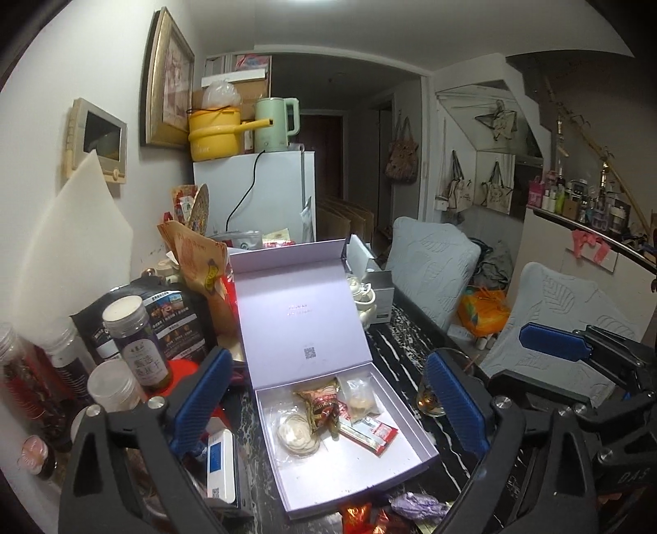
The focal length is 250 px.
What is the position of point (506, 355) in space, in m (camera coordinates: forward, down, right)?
(0.585, 0.232, 0.534)

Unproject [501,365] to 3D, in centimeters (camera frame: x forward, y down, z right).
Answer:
(59.4, 26.4, 52.4)

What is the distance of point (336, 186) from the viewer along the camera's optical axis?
3.904 meters

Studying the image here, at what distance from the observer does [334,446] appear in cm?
34.4

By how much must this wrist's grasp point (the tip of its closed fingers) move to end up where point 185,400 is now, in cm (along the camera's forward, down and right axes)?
(-6.1, 0.7, -4.8)

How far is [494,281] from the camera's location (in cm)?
175.8

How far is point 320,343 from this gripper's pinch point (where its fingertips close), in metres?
0.329

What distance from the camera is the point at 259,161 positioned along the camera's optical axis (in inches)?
36.33

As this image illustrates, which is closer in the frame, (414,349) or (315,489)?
(315,489)

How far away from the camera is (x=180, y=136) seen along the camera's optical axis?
733 millimetres

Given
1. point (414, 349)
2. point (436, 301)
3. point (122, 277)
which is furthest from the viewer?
point (436, 301)

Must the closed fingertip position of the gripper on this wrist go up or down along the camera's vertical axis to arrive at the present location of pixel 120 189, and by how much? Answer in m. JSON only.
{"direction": "up", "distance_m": 0.249}

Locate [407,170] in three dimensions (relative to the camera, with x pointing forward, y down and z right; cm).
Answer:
(209.4, -99.1, 73.5)

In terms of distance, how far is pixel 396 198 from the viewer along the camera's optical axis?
8.192ft

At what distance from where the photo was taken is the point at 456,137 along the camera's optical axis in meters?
1.768

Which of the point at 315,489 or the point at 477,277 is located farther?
the point at 477,277

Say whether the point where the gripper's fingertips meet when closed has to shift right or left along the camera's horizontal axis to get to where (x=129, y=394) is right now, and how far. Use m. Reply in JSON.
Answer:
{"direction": "left", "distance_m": 0.195}

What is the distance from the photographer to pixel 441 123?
167.0cm

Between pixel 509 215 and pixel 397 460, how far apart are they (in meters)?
2.258

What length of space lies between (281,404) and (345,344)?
0.164m

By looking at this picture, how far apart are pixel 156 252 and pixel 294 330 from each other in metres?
0.560

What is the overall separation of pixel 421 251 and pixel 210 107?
98.9cm

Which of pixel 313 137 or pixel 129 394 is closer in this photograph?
pixel 129 394

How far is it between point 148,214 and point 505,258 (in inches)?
92.64

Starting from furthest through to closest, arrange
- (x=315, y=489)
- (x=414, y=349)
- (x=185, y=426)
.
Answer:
(x=414, y=349) → (x=315, y=489) → (x=185, y=426)

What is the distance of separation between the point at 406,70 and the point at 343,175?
2.450 m

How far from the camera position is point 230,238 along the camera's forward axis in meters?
0.620
